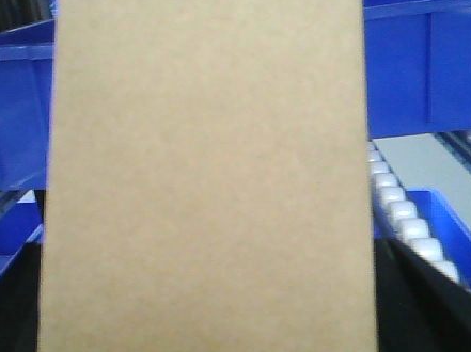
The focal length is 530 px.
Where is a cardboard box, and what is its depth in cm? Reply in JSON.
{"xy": [208, 139], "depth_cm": 7.9}
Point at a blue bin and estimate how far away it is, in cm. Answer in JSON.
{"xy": [459, 53], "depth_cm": 60.3}
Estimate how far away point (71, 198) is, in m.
0.080
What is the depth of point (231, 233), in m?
0.078
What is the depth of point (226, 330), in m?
0.078
